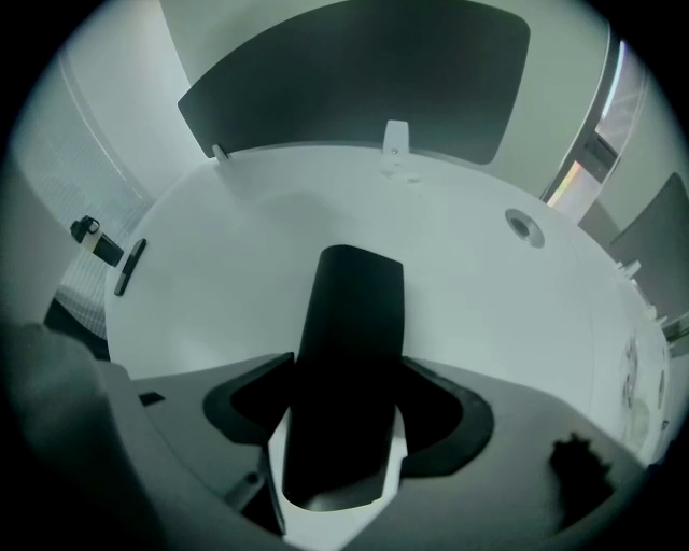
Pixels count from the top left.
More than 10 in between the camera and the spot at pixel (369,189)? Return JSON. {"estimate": false}
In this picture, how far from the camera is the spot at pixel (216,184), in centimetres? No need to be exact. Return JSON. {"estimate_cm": 28}
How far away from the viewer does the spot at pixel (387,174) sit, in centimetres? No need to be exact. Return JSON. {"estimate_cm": 20}
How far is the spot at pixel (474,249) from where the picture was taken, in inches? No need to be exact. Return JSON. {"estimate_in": 5}
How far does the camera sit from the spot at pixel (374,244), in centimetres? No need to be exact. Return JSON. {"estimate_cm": 15}
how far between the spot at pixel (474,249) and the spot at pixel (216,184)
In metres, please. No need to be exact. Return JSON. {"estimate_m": 0.47}
